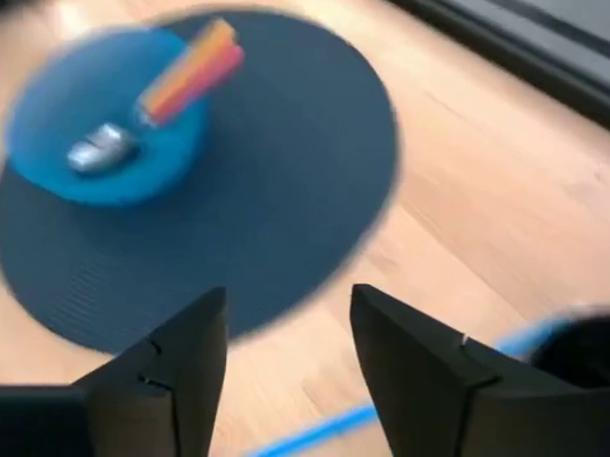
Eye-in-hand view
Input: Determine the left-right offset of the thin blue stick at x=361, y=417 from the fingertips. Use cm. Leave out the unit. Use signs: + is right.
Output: 5.8
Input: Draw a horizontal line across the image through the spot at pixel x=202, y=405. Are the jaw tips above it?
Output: yes
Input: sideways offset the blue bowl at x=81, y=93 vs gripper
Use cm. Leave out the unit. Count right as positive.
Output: -16.8
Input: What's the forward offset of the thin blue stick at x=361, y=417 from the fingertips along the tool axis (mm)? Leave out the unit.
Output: 100
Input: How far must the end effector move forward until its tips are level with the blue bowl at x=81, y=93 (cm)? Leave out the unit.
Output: 30.6
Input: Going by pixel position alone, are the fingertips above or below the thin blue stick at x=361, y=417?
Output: above
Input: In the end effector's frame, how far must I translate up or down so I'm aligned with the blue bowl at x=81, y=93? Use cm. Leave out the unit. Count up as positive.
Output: 4.1
